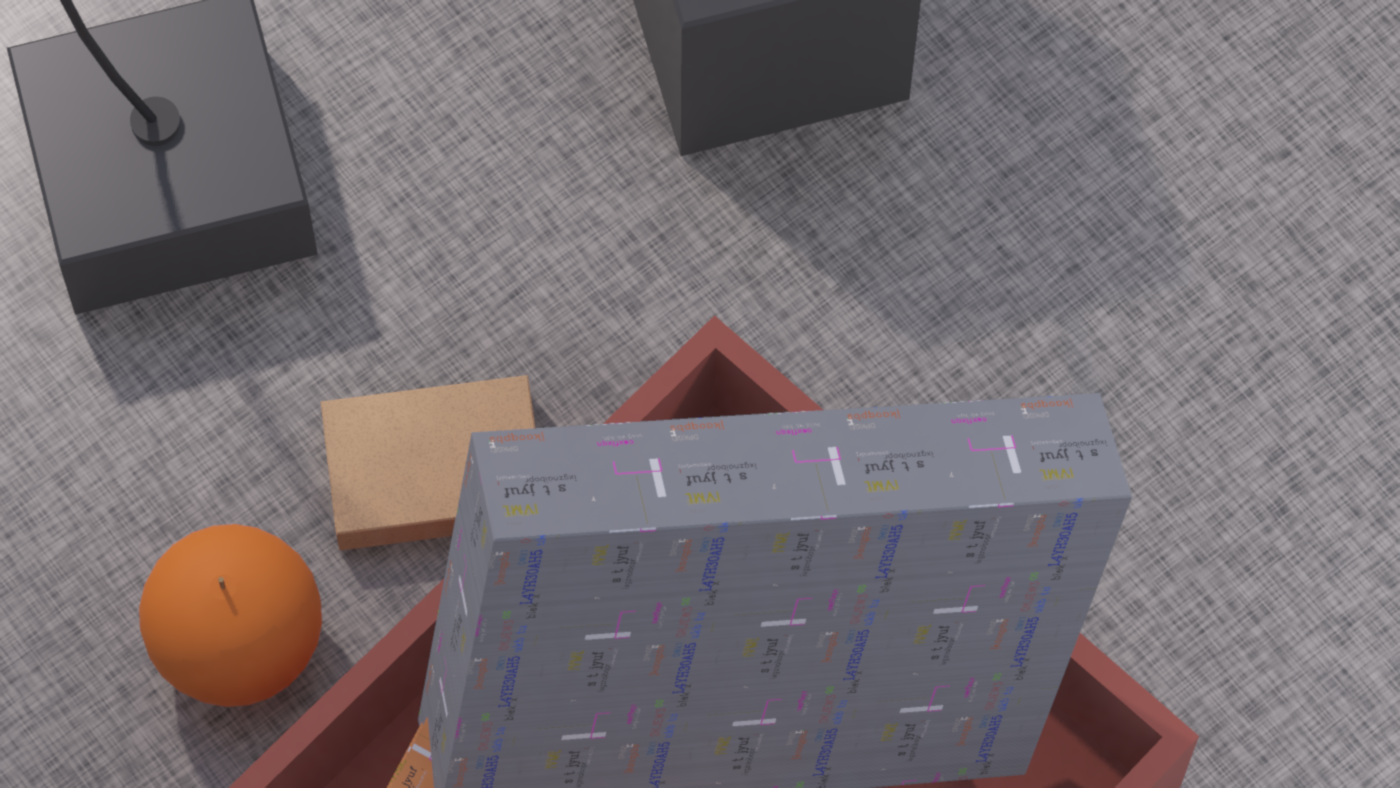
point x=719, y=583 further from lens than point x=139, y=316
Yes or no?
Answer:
no
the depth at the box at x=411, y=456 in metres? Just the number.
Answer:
2.08
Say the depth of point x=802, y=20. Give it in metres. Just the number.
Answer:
2.07
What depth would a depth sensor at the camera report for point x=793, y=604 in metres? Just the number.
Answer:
1.84
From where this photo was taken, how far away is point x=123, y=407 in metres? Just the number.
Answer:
2.12
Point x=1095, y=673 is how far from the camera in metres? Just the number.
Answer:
1.99
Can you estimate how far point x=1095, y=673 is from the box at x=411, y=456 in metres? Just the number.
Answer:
0.34
